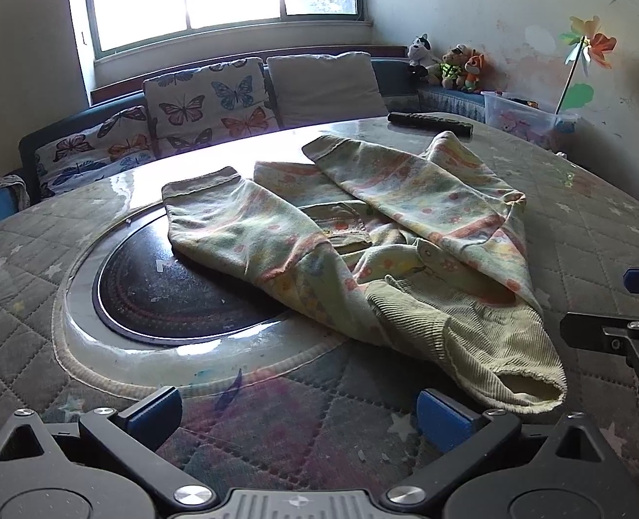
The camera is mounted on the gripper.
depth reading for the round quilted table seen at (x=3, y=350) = 0.218 meters
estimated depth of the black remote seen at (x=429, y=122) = 0.640 meters
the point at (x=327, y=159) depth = 0.428 meters
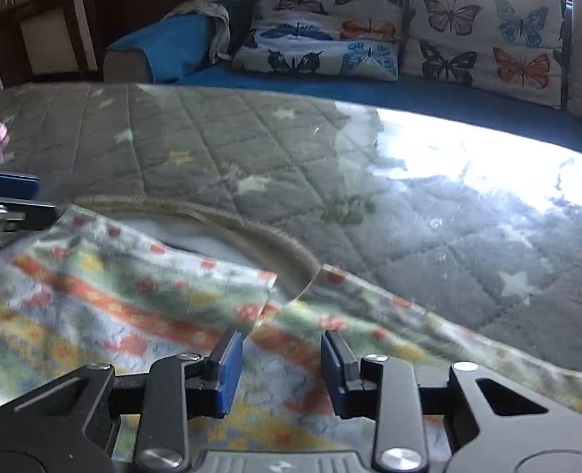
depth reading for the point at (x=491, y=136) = 0.323 meters
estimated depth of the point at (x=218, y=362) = 0.100 meters
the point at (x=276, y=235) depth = 0.236 meters
